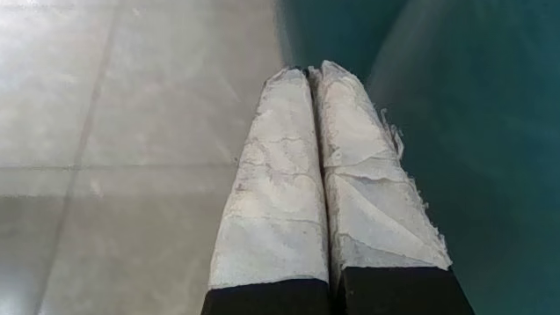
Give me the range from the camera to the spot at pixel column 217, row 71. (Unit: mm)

1365 mm

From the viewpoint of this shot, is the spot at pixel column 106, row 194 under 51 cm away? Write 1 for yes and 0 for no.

0

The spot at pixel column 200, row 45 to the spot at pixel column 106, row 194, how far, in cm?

51.8 cm

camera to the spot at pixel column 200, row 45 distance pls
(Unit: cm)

143.8 cm

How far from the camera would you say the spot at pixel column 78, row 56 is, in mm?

1380 mm

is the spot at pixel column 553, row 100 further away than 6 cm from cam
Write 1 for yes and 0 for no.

1

